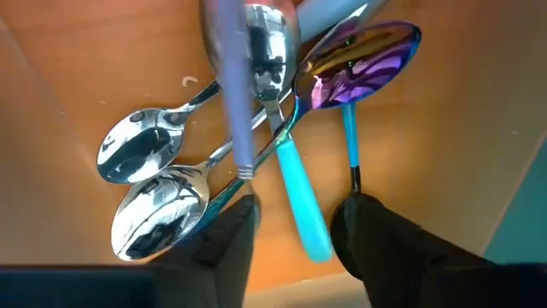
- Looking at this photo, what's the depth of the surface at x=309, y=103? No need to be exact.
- 12 cm.
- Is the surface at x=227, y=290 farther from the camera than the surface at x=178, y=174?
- No.
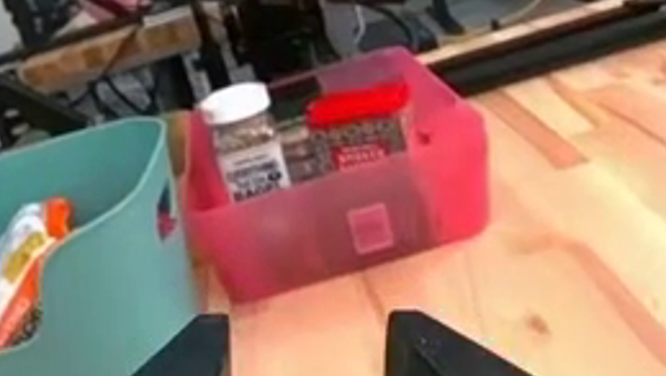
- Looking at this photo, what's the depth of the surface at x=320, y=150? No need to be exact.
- 56 cm.
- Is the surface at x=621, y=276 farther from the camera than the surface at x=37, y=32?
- No.
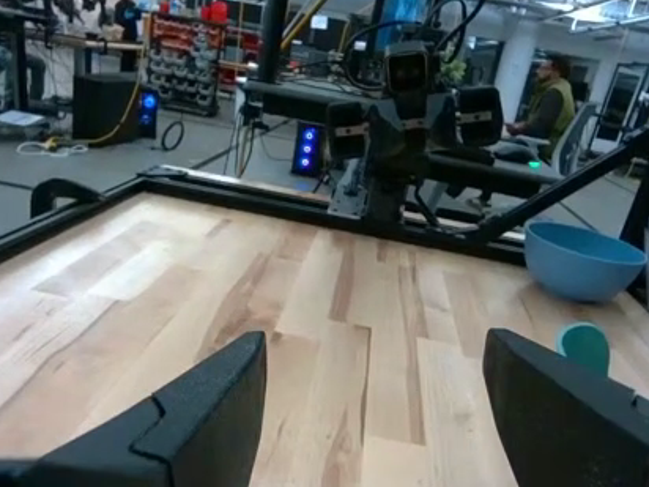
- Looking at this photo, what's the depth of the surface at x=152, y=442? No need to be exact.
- 6 cm.
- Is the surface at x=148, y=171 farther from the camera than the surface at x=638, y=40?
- No.
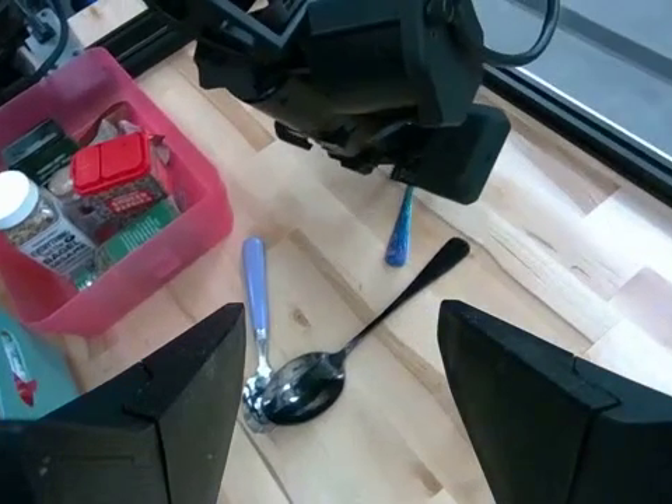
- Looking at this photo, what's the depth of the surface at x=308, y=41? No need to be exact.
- 21 cm.
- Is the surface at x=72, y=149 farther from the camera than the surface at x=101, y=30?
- No.
